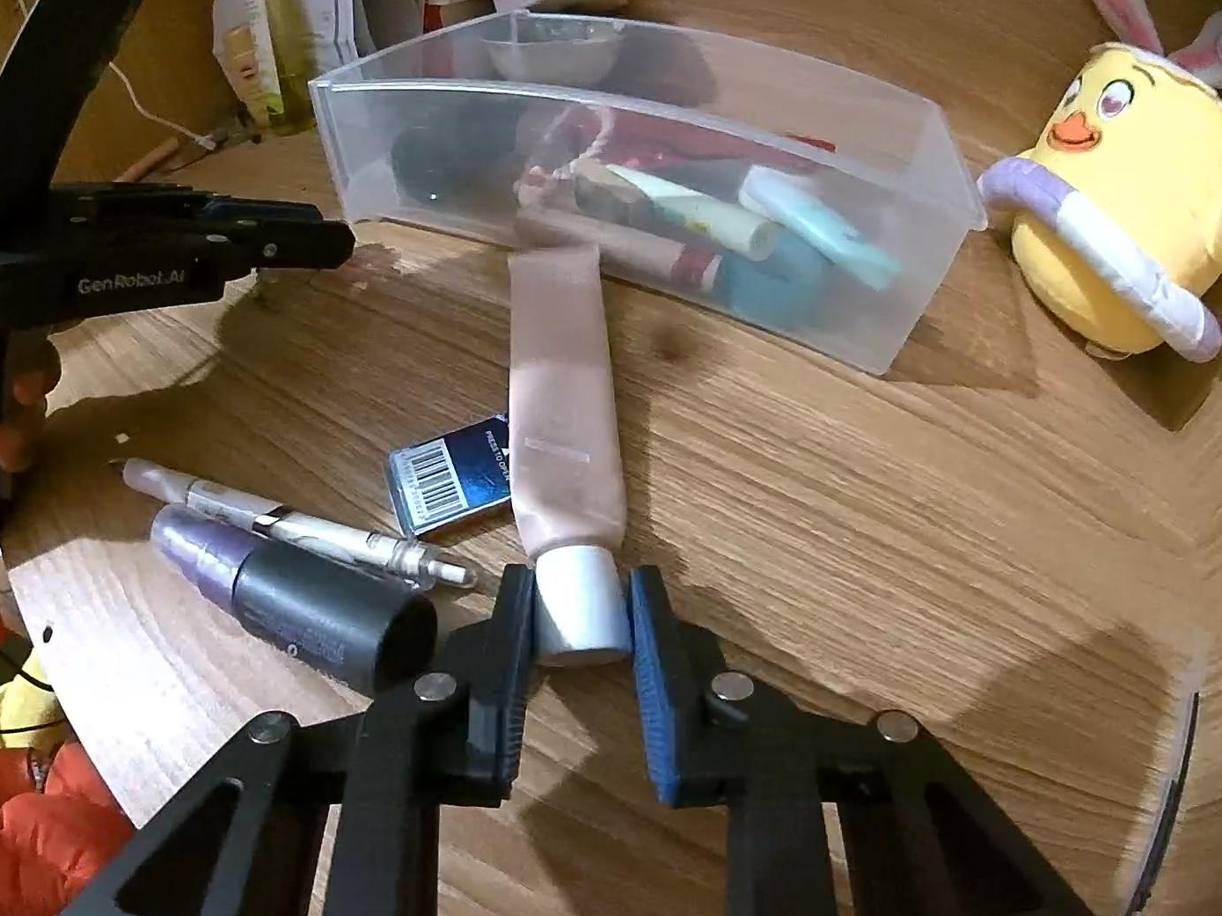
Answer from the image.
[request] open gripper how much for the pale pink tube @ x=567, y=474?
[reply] 2.8 centimeters.
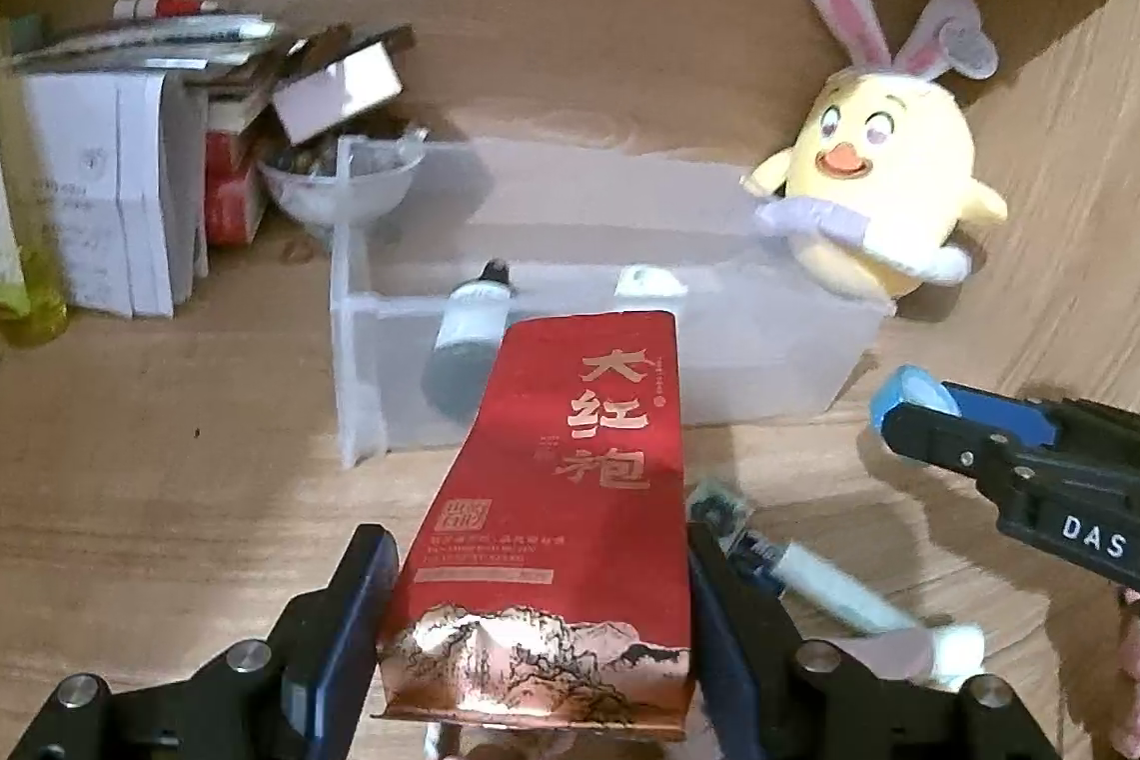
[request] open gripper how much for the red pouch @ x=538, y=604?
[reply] 5.1 centimeters.
